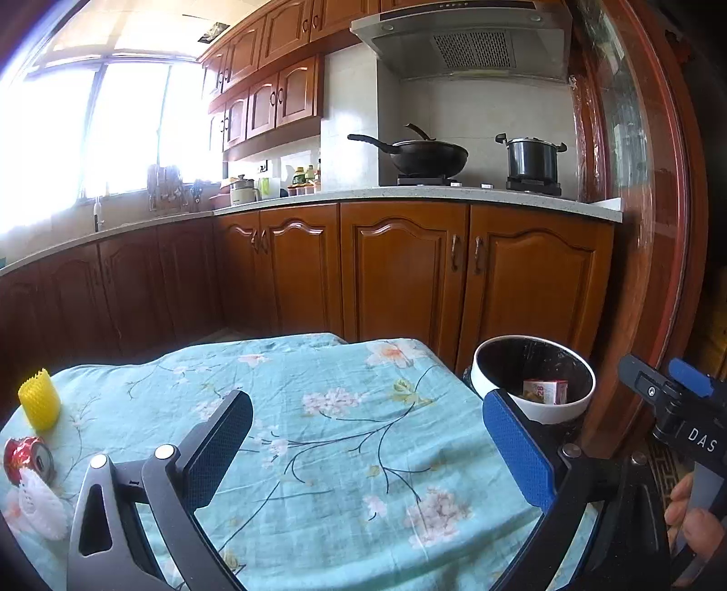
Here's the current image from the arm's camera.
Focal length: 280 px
Input: nearer the camera? the spot at pixel (242,369) or the spot at pixel (227,147)
Output: the spot at pixel (242,369)
Input: Give me the range from the camera to the spot at pixel (164,214).
Output: 51.3 inches
Input: Which one is more distant from the lens: the spot at pixel (204,493) or the spot at pixel (313,198)?
Output: the spot at pixel (313,198)
Input: Where along the depth axis is the spot at pixel (301,385), counting from the camera?
Output: 14.3 inches
Input: distance camera the spot at pixel (162,293)
Output: 45.5 inches
Input: If you measured straight from the spot at pixel (242,369) to the spot at pixel (301,385) with a ruler, what would you get?
Output: 4.2 inches
